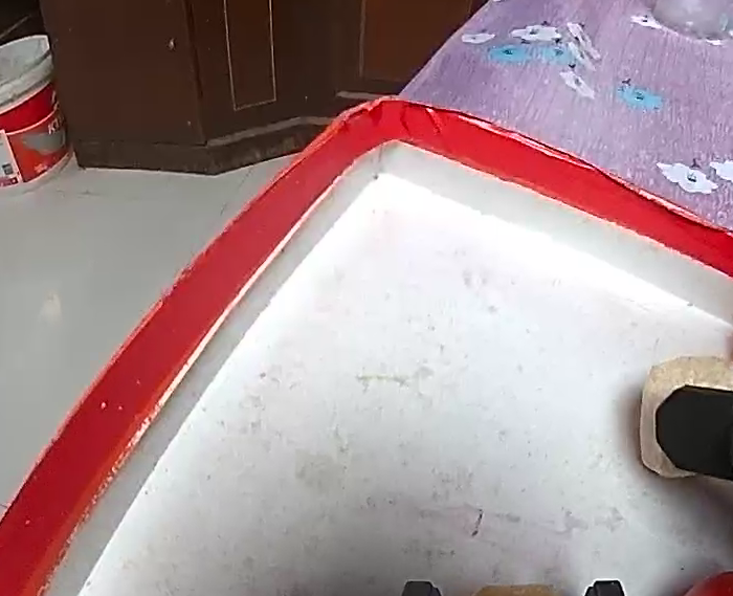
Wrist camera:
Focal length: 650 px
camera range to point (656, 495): 5.6 inches.
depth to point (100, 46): 52.6 inches.
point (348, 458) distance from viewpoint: 5.9 inches.
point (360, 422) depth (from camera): 6.2 inches.
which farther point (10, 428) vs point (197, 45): Point (197, 45).
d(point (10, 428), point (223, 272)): 44.5 inches.
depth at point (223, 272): 6.3 inches.
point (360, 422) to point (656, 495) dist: 3.0 inches.
